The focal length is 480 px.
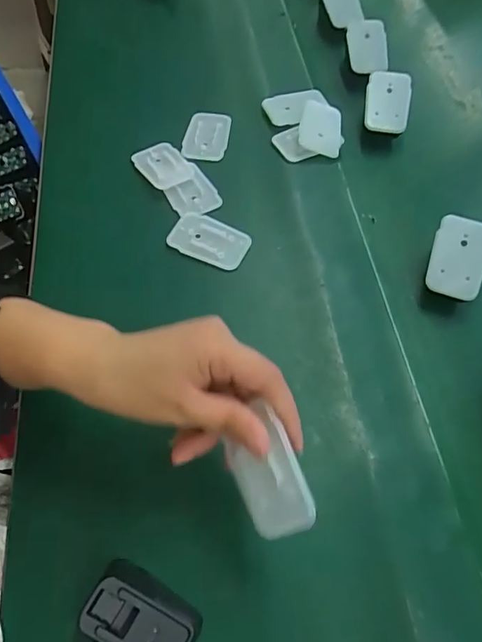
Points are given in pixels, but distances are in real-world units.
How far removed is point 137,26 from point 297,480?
0.715 metres

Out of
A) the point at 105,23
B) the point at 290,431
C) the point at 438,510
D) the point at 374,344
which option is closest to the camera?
the point at 290,431

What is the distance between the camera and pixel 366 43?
1.708 feet

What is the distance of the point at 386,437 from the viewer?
1.107 feet

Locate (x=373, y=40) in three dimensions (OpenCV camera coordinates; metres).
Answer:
(0.143, -0.303, 0.516)

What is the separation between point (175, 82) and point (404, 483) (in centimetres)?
79.1

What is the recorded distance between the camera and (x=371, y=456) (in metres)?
0.332

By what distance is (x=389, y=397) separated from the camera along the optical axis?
1.144 feet

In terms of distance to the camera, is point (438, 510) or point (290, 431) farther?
point (438, 510)

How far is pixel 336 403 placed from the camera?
1.147 feet

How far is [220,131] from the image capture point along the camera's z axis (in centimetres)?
48.7

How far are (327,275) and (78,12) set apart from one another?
2.006ft

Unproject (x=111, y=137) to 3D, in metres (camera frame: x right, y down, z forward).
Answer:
(-0.283, -0.399, 1.038)

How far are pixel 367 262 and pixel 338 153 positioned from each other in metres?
0.137

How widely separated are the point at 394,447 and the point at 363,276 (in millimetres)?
140

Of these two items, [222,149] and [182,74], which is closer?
[222,149]

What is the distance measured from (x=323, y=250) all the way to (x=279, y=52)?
0.397 metres

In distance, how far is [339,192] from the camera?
0.446 m

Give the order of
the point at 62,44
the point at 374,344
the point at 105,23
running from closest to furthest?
the point at 374,344 → the point at 105,23 → the point at 62,44

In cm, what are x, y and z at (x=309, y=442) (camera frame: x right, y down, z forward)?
(4.8, 8.6, 33.9)

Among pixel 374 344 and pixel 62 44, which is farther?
pixel 62 44

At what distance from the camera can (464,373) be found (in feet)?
1.228

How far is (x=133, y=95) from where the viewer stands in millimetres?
912
